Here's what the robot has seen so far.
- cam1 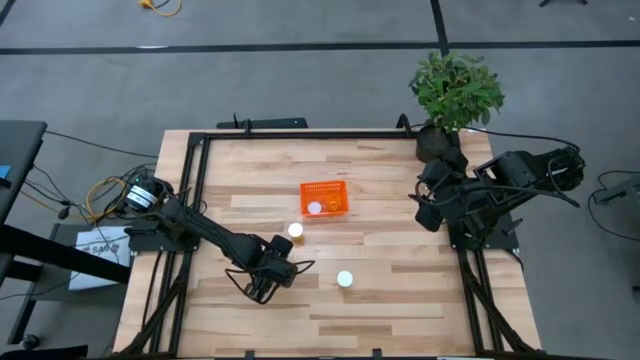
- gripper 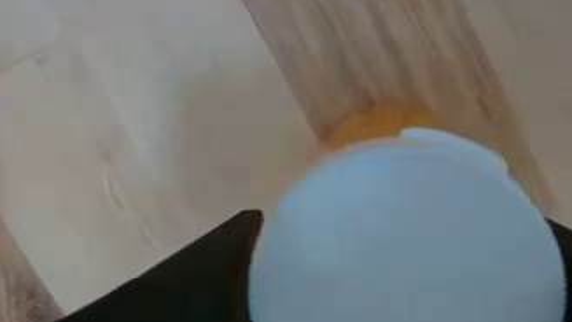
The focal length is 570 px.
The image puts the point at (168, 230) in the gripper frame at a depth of 15.5 cm.
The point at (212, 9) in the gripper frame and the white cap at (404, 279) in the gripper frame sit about 8.8 cm from each other.
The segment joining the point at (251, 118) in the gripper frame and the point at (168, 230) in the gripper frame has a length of 3.8 cm.
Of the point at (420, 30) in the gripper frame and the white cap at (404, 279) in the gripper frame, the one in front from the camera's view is the white cap at (404, 279) in the gripper frame.
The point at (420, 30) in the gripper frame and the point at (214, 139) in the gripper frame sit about 5.8 cm from each other.
